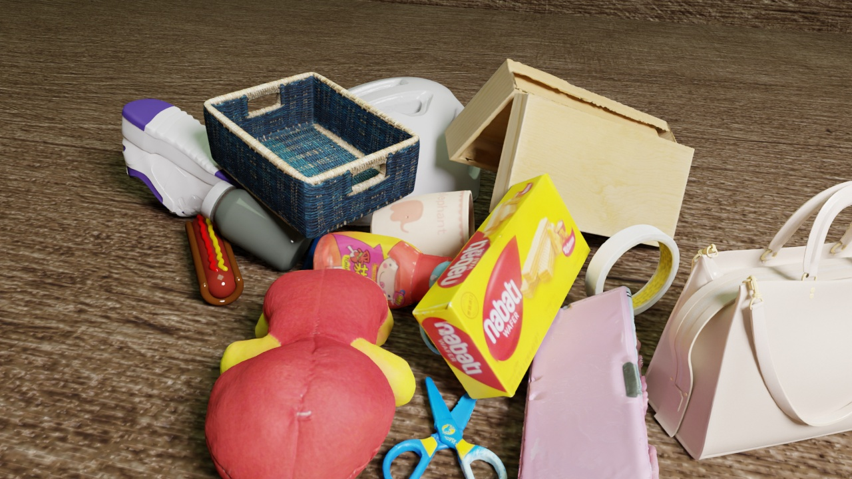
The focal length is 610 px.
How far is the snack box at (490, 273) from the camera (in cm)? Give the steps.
Endpoints: (571, 216), (450, 368)
Physical size ~ 16.5 cm
Apparent size = sqrt((571 - 450)**2 + (368 - 216)**2) = 194 px
Distance = focal length * physical size / apparent size = 610 * 16.5 / 194 = 51.9 cm
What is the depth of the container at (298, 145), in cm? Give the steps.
Endpoints: (209, 146), (419, 146)
Physical size ~ 21.8 cm
Apparent size = 419 - 209 = 210 px
Distance = focal length * physical size / apparent size = 610 * 21.8 / 210 = 63.3 cm
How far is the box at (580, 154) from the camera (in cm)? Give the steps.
Endpoints: (451, 122), (681, 209)
Physical size ~ 27.5 cm
Apparent size = sqrt((681 - 451)**2 + (209 - 122)**2) = 246 px
Distance = focal length * physical size / apparent size = 610 * 27.5 / 246 = 68.2 cm
